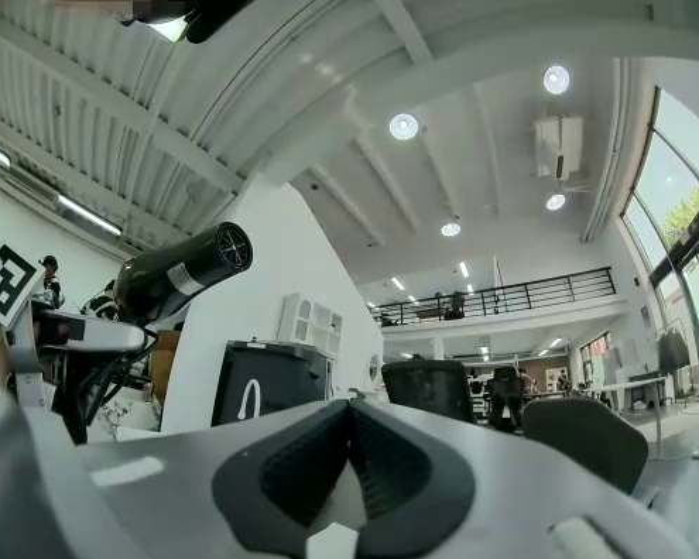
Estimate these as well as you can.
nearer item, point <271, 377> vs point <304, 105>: point <271, 377>
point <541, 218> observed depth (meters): 5.0
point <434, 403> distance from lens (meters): 0.8
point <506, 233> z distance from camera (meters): 5.7
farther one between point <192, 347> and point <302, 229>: point <302, 229>
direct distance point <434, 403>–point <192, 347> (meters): 1.3
